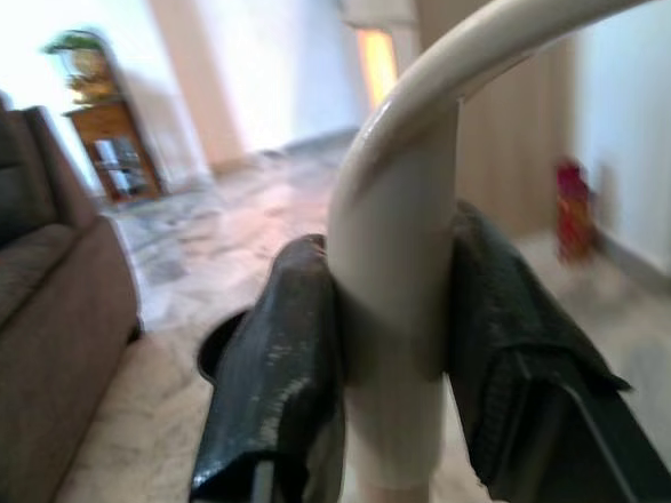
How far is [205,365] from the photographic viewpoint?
102.7 cm

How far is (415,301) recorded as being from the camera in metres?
0.072

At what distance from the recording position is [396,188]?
0.215 feet

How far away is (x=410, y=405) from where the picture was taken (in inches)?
3.40

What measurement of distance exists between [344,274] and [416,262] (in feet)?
0.038

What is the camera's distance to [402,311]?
0.241 ft

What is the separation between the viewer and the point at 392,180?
6.5 centimetres

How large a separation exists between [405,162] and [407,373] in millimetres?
38

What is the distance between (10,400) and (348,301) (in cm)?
111.5

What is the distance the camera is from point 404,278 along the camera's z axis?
0.231 ft

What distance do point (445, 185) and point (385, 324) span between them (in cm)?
2.4

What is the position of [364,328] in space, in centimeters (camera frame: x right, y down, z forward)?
(0.5, 1.3, 7.7)

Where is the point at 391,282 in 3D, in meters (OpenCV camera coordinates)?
(0.009, 0.005, 0.071)

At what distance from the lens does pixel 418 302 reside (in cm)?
7.3

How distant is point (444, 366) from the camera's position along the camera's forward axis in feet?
0.273

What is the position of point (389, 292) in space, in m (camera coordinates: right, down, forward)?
(0.008, 0.006, 0.072)
